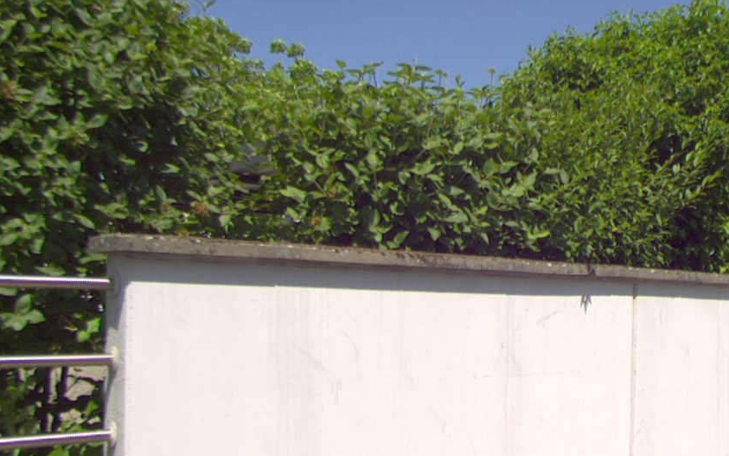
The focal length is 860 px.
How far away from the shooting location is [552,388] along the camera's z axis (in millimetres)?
4196

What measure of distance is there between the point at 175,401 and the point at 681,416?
9.87 feet

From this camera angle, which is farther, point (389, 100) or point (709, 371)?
point (709, 371)

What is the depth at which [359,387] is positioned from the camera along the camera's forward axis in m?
3.60

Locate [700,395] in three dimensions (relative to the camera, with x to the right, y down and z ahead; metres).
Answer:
(2.01, 0.96, 4.88)

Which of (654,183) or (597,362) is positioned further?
(654,183)

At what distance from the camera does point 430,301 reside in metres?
3.86

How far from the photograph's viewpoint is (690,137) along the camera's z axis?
15.5 ft

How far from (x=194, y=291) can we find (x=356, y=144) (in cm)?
128

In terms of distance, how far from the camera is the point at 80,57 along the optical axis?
3.61 metres

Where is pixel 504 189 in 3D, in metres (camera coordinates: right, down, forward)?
(0.68, -0.18, 4.13)

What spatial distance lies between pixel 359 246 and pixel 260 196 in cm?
74

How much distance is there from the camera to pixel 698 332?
4.88m

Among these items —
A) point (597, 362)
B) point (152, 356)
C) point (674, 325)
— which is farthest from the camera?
point (674, 325)

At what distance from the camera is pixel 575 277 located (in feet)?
14.3

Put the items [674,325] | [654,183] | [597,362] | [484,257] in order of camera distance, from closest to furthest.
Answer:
1. [484,257]
2. [597,362]
3. [674,325]
4. [654,183]

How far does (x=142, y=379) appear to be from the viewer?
10.3ft

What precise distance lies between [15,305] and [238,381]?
1097 mm

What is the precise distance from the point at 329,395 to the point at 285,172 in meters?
1.27

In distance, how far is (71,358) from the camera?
11.8 ft

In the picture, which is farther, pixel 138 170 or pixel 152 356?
pixel 138 170

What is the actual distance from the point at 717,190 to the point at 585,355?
2152 mm

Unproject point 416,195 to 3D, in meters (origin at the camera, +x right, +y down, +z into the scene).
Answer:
(0.25, -0.14, 4.06)
